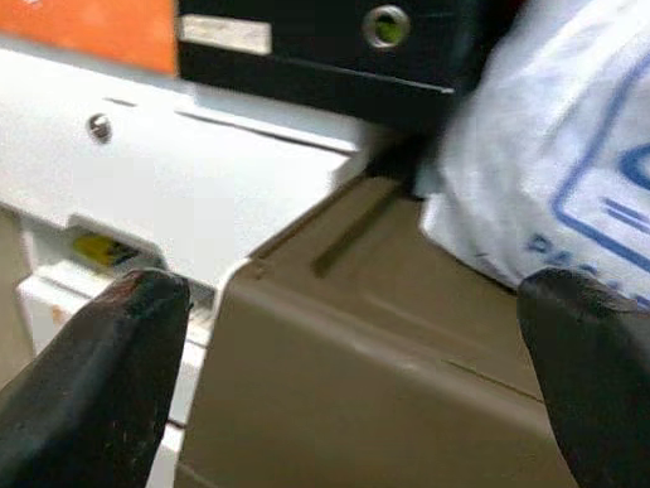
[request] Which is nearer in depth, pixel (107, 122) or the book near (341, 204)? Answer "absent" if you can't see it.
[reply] absent
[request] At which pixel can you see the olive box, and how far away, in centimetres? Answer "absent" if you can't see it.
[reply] (391, 383), 23 cm
